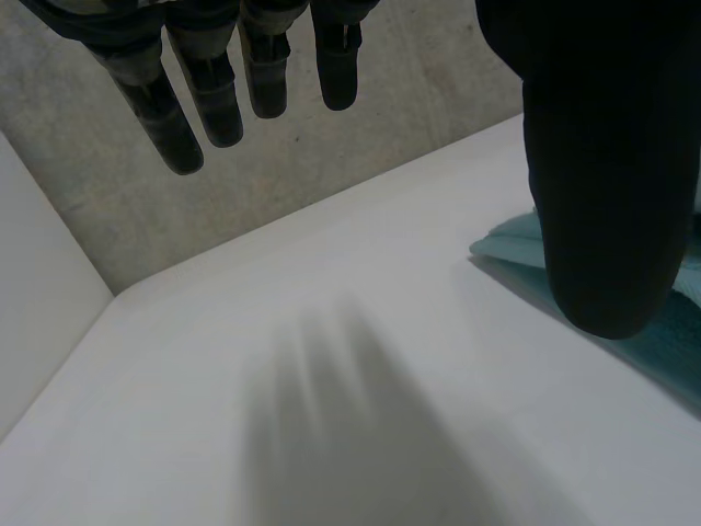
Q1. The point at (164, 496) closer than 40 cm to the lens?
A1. Yep

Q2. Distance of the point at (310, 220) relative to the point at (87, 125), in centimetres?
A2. 33.2

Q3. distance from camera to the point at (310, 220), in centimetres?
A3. 60.4

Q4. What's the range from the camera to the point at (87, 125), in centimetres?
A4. 58.5

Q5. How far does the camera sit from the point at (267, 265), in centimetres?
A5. 50.0

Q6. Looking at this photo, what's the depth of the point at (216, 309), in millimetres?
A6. 439

